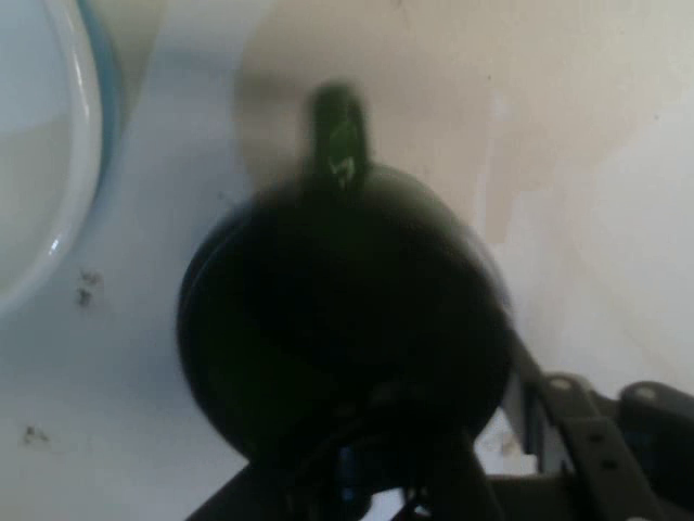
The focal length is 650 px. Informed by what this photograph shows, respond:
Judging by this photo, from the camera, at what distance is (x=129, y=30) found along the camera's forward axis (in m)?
0.22

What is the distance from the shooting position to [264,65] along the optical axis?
214mm

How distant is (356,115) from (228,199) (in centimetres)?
5.3

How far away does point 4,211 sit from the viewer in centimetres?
22.7

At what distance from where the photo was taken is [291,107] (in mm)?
217

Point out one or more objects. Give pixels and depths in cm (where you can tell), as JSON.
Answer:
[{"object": "pale bowl", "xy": [49, 163], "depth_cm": 22.2}, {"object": "dark green mug", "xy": [342, 327]}]

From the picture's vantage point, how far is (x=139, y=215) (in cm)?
23.2

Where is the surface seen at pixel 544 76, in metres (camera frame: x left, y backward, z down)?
(-0.063, -0.210, -0.058)

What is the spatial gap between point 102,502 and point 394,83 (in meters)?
0.20

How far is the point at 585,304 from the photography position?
0.755 feet

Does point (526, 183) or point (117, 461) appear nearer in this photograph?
point (526, 183)

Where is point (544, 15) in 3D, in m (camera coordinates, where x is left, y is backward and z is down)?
(-0.061, -0.206, -0.076)

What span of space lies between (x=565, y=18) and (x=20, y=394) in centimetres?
23.7

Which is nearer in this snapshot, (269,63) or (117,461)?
(269,63)

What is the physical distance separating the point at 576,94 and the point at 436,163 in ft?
0.16

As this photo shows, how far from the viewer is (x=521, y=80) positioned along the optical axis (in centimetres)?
21.1

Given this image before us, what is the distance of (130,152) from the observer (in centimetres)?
22.6
